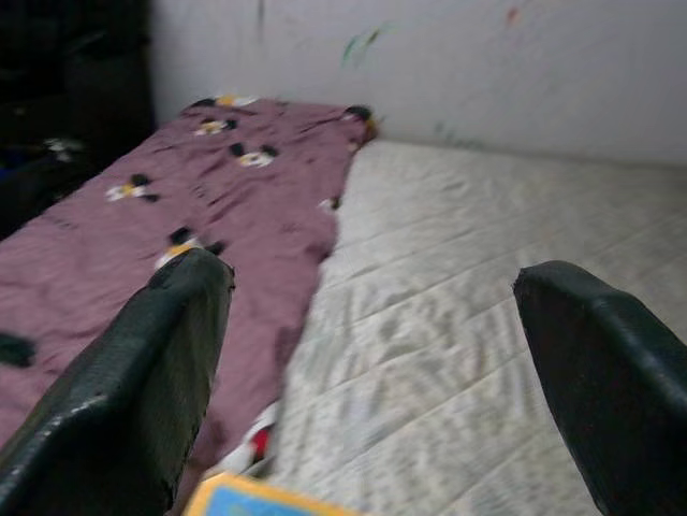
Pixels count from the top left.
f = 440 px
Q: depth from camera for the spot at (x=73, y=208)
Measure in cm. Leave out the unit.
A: 89.8
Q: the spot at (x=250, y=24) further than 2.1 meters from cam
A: no
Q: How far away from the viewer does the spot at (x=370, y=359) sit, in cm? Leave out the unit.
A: 60.9
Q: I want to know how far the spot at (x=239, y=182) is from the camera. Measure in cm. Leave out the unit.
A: 100.6
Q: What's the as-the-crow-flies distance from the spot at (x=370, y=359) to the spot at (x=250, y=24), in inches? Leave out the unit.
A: 43.3
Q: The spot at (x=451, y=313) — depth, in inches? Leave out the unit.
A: 27.5
